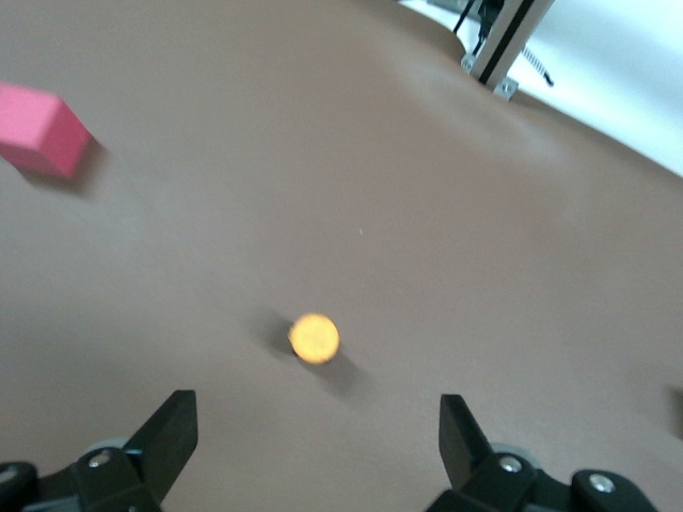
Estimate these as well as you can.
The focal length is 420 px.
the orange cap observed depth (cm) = 33
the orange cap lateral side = left
